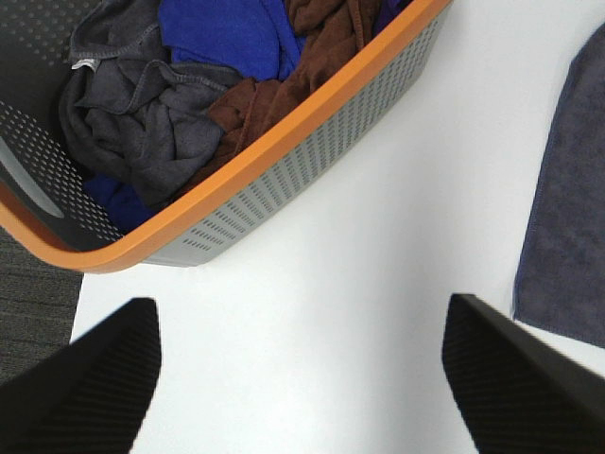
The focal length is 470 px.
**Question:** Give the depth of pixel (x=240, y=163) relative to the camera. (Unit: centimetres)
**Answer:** 26.6

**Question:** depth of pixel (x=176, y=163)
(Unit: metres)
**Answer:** 0.391

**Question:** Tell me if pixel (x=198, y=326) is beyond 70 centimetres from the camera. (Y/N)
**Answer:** N

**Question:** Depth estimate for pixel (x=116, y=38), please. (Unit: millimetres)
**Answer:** 445

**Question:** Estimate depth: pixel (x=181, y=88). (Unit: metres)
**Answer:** 0.419

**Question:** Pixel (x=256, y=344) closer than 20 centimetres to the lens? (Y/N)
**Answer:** N

